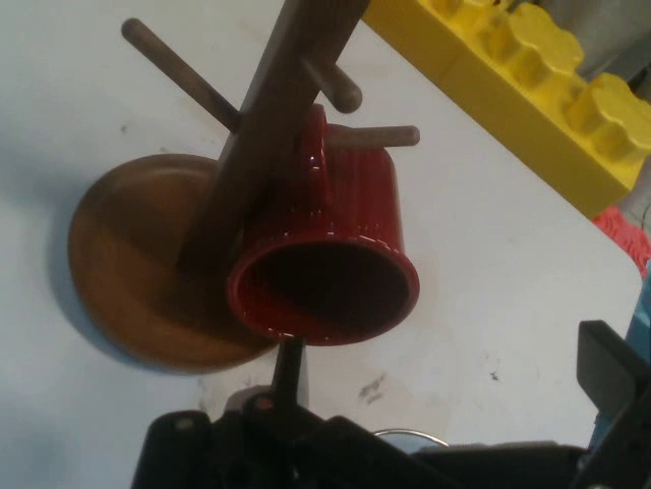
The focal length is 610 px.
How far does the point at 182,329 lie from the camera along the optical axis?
1.136ft

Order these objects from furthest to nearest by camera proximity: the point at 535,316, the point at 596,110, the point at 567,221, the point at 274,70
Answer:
1. the point at 596,110
2. the point at 567,221
3. the point at 535,316
4. the point at 274,70

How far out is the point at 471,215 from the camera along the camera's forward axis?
50.7 cm

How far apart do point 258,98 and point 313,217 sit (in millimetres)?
61

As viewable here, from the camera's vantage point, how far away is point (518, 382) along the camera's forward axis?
439mm

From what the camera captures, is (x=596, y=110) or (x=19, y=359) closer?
(x=19, y=359)

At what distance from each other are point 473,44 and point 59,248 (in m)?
0.648

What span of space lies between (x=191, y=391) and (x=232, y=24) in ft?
1.034

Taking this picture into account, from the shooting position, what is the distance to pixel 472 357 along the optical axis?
0.432 meters

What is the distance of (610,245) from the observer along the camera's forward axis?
0.565m

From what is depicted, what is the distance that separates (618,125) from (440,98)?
342mm

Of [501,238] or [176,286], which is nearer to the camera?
[176,286]

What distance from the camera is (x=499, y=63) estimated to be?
82.4 cm

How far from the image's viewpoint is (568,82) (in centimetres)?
83.2

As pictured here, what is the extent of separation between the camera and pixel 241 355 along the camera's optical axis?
0.348 metres

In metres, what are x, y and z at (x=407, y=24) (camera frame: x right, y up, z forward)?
(0.109, 0.296, 0.837)

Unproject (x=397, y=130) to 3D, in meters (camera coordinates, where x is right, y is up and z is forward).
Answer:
(0.032, 0.051, 0.276)

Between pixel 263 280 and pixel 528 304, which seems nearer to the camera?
pixel 263 280

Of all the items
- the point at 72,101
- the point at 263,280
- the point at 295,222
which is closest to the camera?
the point at 295,222

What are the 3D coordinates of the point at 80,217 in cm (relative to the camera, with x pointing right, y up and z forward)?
(-13.9, 1.5, 35.0)

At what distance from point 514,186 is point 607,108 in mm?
341

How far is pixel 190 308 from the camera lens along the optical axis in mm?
356

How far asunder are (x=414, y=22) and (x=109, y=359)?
2.171ft
